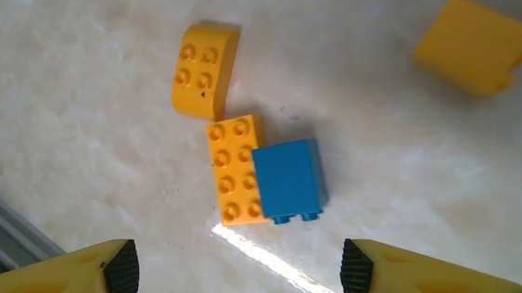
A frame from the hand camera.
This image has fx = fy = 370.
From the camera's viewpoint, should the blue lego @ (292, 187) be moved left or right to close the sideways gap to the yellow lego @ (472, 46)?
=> right
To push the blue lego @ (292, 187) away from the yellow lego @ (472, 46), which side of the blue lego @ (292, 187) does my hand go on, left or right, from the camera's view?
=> right
